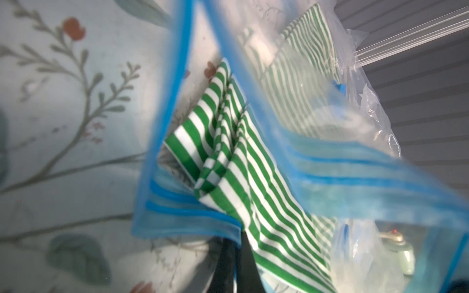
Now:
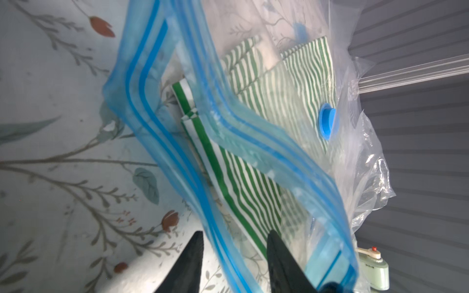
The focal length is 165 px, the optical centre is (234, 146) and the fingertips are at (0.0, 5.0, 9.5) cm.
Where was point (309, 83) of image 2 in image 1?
[314, 63]
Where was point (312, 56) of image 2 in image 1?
[310, 30]
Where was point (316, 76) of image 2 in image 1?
[318, 52]
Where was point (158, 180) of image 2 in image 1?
[104, 243]
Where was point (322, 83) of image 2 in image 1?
[325, 59]
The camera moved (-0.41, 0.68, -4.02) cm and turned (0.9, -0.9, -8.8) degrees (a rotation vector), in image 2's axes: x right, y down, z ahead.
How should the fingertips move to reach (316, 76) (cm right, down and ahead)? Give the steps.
In image 1: (318, 52)
Lens distortion: small, but non-square pixels can throw off triangulation
Depth ~ 25.0 cm
Right of the camera ~ 12.5 cm
Down from the camera ~ -9.9 cm
From the fingertips = (right, down, depth) - fingertips = (12.5, -9.9, 25.0) - (0.0, 5.0, 9.5) = (12.5, -14.9, 15.5) cm
If I closed now, would that point be between the fingertips? no
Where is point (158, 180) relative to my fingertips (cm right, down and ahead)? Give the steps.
In image 1: (104, 243)
Lens distortion: small
Without the rotation = (104, 243) rotated by (-0.9, 0.9, 8.8) degrees = (94, 224)
Parallax in x = 94 - 158 = -64 px
Pixels from centre = 94 - 234 = -140 px
Depth = (focal length * move right - pixels from centre * move ahead) / parallax = (165 * (-0.41) - (-140) * (-4.02)) / (-64) = (-67.65 - 562.8) / (-64) = -630.45 / (-64) = 9.9 cm
Right of the camera = (x - centre x) * depth / focal length = (158 - 234) * 9.9 / 165 = -4.6 cm
Down from the camera = (y - centre y) * depth / focal length = (180 - 146) * 9.9 / 165 = 2.0 cm
From the fingertips = (right, down, depth) - fingertips = (-4.6, 2.0, 9.9) - (0.0, 5.0, 9.5) = (-4.6, -3.0, 0.4) cm
If I closed now, would that point be between the fingertips? no
